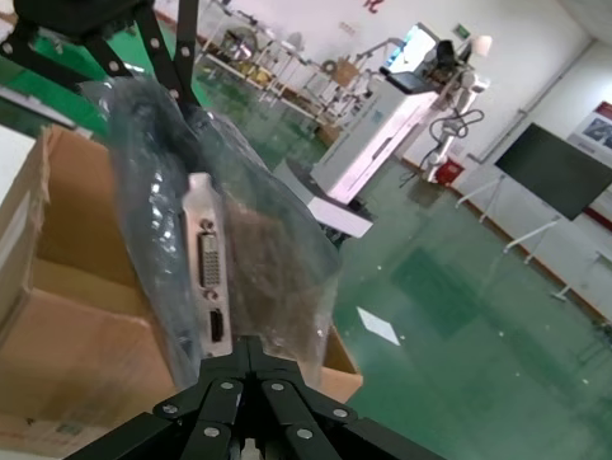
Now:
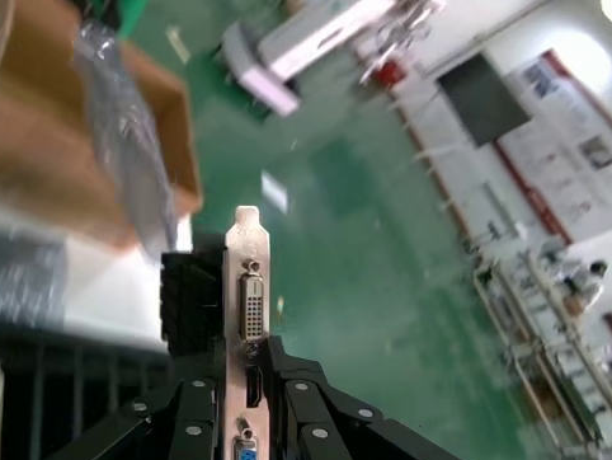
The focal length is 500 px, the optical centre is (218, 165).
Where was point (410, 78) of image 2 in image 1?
[468, 169]
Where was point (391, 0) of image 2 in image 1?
[433, 93]
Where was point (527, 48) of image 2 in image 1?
[578, 108]
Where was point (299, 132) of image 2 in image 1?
[377, 254]
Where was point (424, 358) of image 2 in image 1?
out of view
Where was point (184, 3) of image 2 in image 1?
hidden
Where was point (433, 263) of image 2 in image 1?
[582, 367]
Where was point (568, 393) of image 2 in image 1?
out of view
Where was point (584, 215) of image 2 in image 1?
out of view
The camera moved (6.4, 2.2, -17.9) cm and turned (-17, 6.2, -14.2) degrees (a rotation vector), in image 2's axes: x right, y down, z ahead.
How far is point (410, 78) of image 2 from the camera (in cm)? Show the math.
In image 1: (468, 169)
Lens distortion: small
With the camera's turn undone = (468, 169) rotated by (17, -6.2, 14.2) degrees = (419, 76)
Disparity in x = 419 - 410 = 9 px, too small to triangulate
Depth by eye ~ 722.1 cm
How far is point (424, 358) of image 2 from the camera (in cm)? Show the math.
In image 1: out of view, so can't triangulate
Depth by eye ~ 364.3 cm
